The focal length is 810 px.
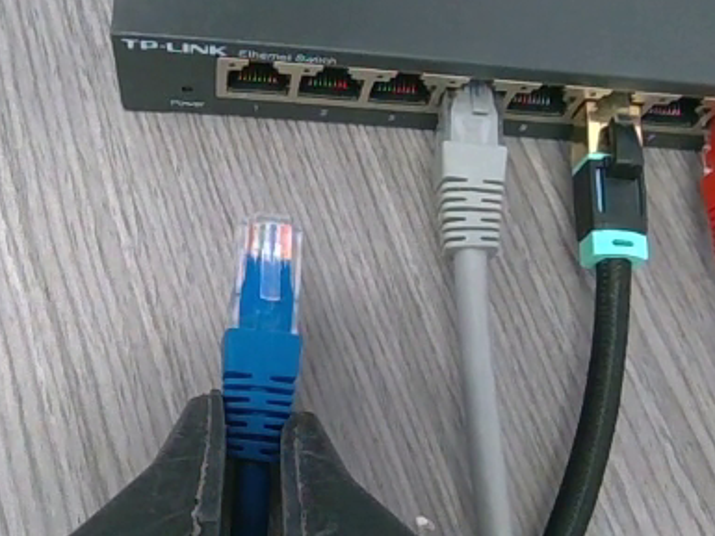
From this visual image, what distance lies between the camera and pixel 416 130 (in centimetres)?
18.0

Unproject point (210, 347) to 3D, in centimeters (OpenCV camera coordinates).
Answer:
(-2.9, 1.6, 15.4)

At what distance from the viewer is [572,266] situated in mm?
176

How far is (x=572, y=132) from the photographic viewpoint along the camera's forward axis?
0.18 m

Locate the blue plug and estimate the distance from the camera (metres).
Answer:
[262, 284], 0.138 metres

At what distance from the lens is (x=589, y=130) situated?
0.17 metres

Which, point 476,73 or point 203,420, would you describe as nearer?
point 203,420

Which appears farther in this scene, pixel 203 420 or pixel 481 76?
pixel 481 76

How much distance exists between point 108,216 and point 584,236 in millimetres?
94

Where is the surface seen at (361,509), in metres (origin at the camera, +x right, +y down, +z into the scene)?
(0.000, 0.028, 0.093)

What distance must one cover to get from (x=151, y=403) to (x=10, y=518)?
0.03 m

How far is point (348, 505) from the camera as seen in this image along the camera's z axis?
9.4 centimetres

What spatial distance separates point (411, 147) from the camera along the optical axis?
0.18 m

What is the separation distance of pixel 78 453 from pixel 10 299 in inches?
1.32

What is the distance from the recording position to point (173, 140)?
169mm

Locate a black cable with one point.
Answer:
(610, 203)

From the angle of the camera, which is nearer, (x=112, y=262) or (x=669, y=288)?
(x=112, y=262)

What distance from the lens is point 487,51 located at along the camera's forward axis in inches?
6.29

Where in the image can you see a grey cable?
(470, 165)

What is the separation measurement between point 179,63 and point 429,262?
64 mm
